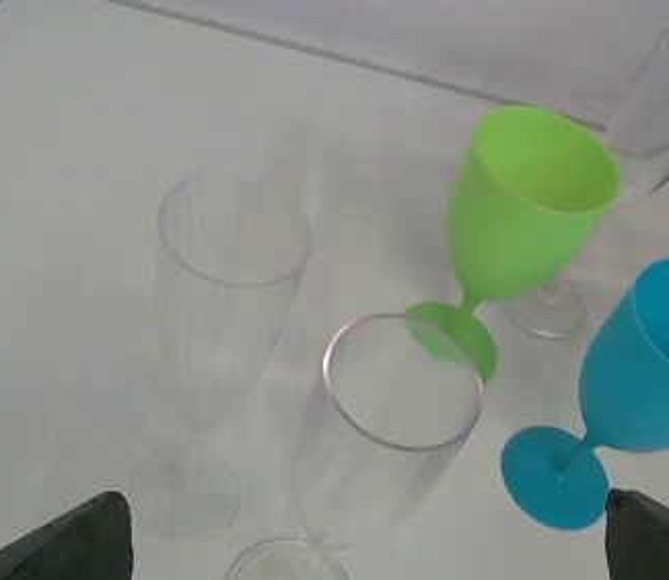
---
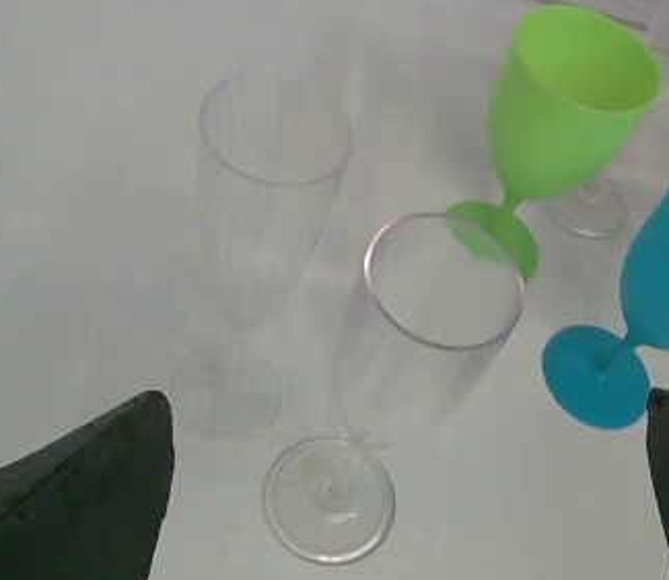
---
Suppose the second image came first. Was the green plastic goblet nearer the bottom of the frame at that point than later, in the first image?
no
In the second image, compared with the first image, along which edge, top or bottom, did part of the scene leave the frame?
top
